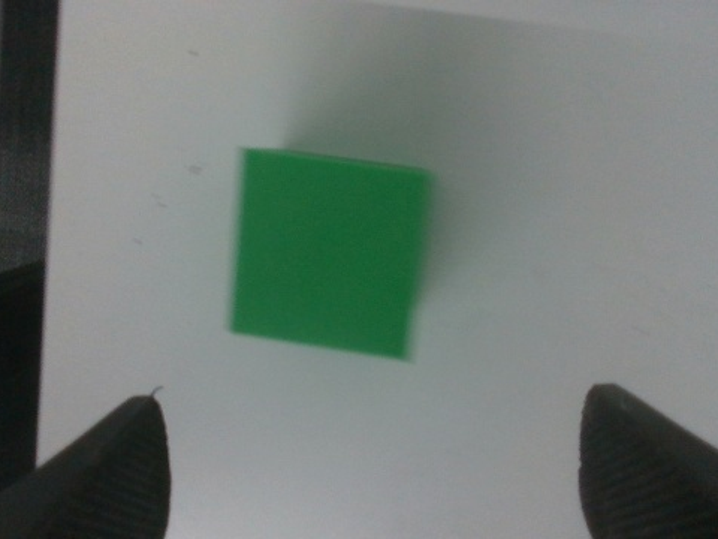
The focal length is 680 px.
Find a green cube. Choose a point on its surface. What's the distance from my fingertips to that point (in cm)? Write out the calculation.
Where the fingertips would meet: pixel (378, 435), depth ≈ 11.9 cm
Green cube: pixel (331, 250), depth ≈ 18.4 cm
Ahead = object depth - fingertip depth = 18.4 - 11.9 = 6.5 cm
Right of the fingertips ≈ -1.1 cm
Down from the fingertips ≈ -3.5 cm
Straight-line distance = √(ahead² + right² + down²) = √(6.5² + (-1.1)² + (-3.5)²) = 7.5 cm
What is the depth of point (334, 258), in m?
0.18
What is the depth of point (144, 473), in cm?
10.6
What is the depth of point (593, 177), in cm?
22.1
